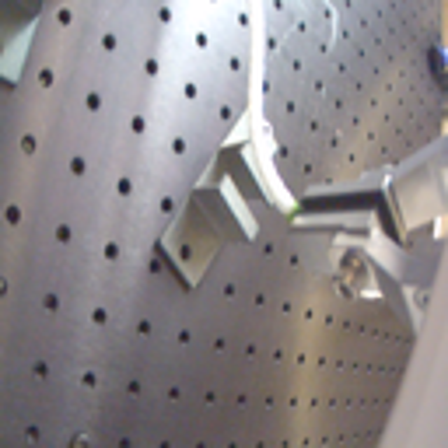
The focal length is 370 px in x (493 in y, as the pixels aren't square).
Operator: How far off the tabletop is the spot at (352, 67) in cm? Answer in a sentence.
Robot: Relative to the tabletop, the height of the spot at (352, 67) is 0.0 cm.
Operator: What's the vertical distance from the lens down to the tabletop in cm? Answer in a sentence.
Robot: The camera is 17.1 cm above the tabletop.
